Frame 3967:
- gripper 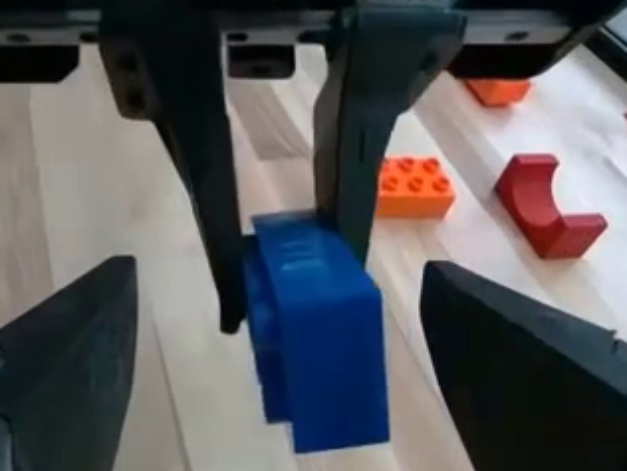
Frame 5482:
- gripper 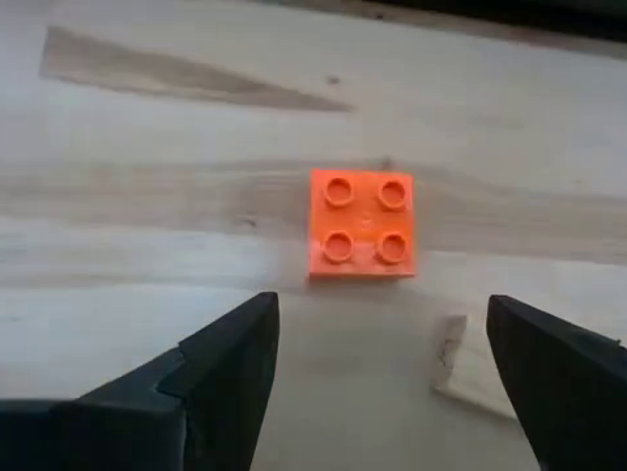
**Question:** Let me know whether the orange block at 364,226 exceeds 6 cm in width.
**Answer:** no

